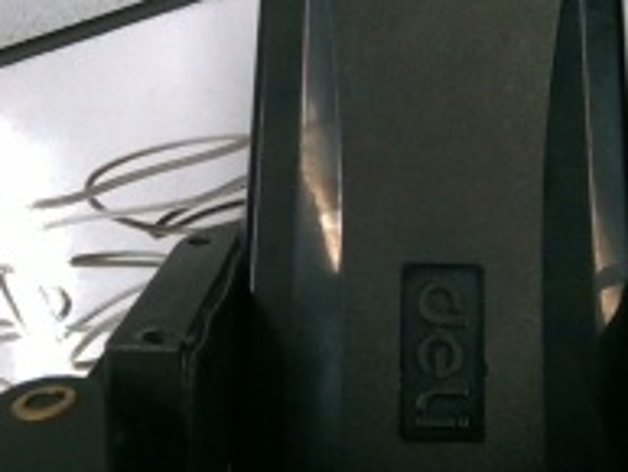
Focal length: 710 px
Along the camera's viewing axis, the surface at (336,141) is 79 mm out.
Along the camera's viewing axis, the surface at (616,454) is 72 mm out.
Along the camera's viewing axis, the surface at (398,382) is 74 mm out.
